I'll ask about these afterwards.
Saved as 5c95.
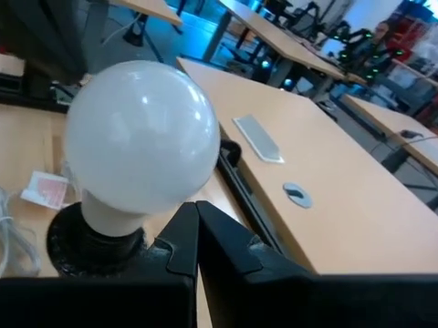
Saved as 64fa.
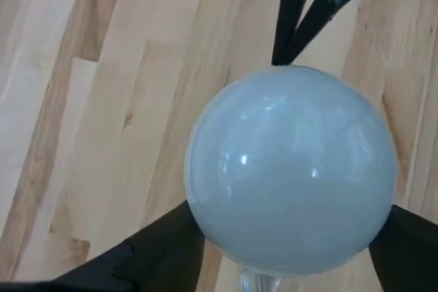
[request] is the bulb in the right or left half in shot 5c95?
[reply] Left
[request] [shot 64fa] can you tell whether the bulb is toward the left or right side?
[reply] Right
